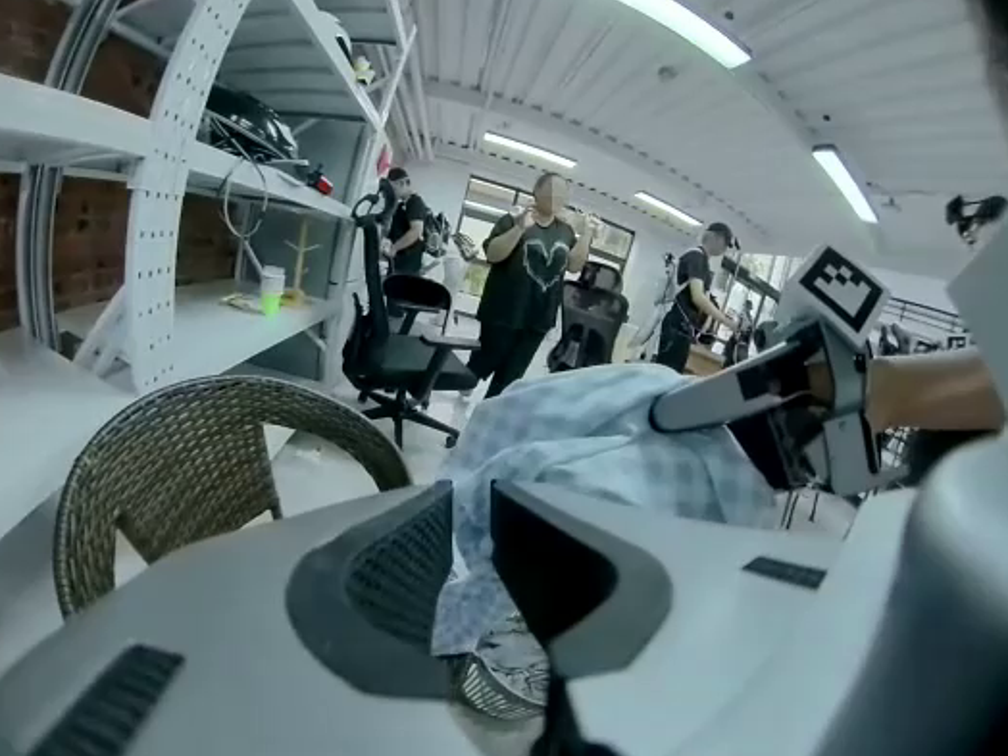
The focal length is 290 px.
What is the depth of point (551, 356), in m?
1.963
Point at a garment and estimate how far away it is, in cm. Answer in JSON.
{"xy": [518, 349], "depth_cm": 165.2}
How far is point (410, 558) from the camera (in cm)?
7.9
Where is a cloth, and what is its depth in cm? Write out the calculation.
Position in the image: (524, 293)
Opposite edges: (515, 327), (537, 226)
Apparent size = √((537 − 515)² + (327 − 226)²) = 103 px
Actual size ≈ 56.7 cm
Distance from the camera = focal length × actual size / apparent size = 290 × 56.7 / 103 = 159.6 cm
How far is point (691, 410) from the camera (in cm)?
15.1
